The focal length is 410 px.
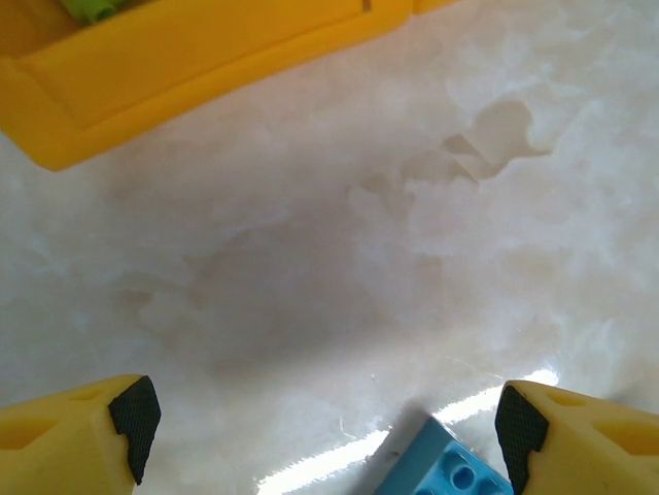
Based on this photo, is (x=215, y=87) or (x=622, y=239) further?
(x=622, y=239)

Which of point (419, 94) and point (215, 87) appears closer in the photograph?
point (215, 87)

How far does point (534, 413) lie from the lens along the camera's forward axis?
79mm

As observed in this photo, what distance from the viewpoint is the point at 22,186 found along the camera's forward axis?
0.137 metres

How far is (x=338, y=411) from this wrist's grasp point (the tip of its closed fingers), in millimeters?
61

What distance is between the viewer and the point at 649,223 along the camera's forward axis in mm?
169

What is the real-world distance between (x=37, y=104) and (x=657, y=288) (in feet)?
0.748

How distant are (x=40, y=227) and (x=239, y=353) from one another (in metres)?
0.081

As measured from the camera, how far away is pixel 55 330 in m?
0.137

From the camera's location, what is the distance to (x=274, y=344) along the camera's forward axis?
14.7cm

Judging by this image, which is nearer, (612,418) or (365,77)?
(612,418)

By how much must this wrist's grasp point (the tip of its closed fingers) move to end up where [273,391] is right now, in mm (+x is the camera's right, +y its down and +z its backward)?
(-19, 16, -52)

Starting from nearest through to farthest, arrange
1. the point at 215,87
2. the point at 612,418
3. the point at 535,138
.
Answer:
the point at 612,418 → the point at 215,87 → the point at 535,138

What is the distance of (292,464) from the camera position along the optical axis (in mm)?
146

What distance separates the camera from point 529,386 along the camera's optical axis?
85 millimetres

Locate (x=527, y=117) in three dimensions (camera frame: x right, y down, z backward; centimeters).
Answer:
(8.3, -5.4, -16.2)

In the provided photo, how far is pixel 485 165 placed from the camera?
15.9cm

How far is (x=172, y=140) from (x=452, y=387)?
5.46 inches

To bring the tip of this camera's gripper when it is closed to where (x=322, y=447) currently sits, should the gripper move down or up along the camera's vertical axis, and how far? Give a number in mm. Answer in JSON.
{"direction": "down", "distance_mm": 38}

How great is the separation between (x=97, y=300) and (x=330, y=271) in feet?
0.269

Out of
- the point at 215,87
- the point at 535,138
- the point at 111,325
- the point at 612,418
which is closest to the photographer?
the point at 612,418

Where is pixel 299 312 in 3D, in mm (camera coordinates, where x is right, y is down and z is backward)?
(-9, 23, -148)

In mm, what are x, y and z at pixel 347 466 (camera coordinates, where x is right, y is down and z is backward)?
(9, 80, -149)

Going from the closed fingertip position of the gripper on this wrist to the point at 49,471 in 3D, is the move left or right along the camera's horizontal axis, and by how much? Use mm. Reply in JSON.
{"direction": "left", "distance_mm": 42}

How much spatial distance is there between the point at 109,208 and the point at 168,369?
0.196 feet

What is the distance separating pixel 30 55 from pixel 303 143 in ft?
0.273

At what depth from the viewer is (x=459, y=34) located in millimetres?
159
